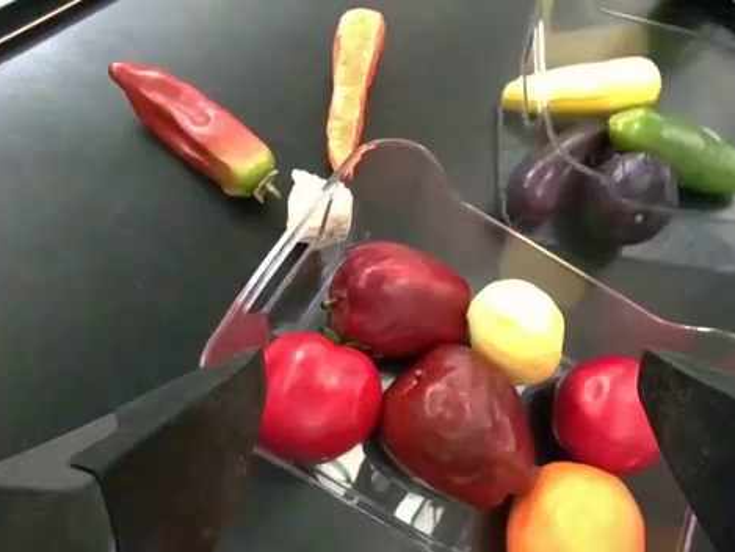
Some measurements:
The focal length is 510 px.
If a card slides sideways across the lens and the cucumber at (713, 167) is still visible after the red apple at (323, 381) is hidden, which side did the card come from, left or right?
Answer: left
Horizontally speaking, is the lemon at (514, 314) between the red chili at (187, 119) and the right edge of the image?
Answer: yes
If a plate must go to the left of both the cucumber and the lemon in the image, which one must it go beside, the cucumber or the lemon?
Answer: the lemon
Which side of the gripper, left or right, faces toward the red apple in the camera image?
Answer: left
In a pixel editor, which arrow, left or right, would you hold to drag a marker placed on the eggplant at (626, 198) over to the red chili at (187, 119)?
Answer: left
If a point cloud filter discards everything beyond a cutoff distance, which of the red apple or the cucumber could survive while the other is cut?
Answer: the red apple
